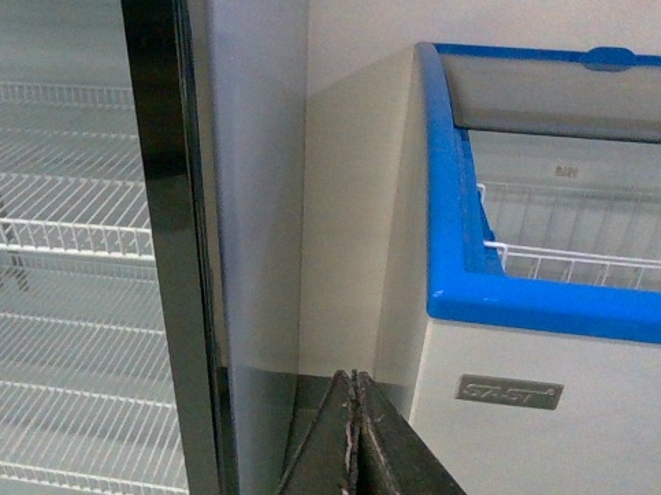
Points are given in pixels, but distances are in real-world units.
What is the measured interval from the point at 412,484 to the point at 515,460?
1.272ft

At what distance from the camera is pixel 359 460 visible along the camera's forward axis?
78mm

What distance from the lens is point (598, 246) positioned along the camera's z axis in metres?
0.854

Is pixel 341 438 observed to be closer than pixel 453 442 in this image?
Yes

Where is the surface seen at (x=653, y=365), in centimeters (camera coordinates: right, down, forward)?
(20.7, 7.6, 35.7)

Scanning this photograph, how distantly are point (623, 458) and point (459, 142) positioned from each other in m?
0.283

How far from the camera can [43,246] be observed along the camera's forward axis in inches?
18.61

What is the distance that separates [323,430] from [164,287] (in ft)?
1.007

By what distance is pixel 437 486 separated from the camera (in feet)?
0.229

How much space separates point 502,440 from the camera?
0.403m

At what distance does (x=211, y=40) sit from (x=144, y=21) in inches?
1.82

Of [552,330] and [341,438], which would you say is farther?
[552,330]

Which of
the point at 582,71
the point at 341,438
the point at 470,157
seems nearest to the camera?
the point at 341,438

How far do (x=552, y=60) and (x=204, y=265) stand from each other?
61.7 cm

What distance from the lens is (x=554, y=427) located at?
392 mm

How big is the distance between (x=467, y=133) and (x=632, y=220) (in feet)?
1.451

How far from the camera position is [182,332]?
0.382 metres

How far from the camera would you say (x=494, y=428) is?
0.397 meters

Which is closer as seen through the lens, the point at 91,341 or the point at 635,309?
the point at 635,309

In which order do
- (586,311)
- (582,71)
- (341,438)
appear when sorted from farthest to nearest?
(582,71)
(586,311)
(341,438)

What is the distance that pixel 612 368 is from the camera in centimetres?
36.1

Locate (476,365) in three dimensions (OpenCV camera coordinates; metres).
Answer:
(0.098, 0.080, 0.370)

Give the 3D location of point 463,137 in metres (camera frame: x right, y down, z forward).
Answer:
(0.123, -0.102, 0.524)
